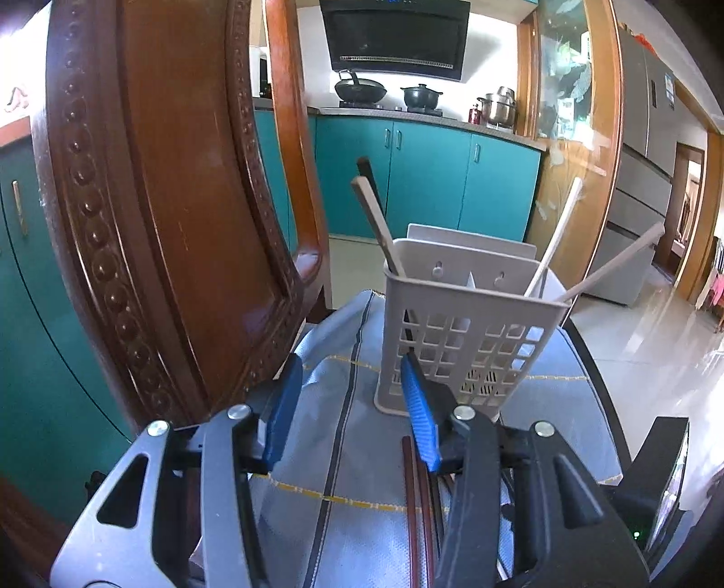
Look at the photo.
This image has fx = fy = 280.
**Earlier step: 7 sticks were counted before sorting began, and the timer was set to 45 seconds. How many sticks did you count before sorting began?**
7 sticks

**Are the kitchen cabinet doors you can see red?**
No

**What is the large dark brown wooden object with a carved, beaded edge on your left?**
It is the back of a carved wooden chair.

**Farther one, the white lattice utensil basket at [466, 334] or the spot at [196, 240]? Reply in plain English.**
That's the white lattice utensil basket at [466, 334].

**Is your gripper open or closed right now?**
Open

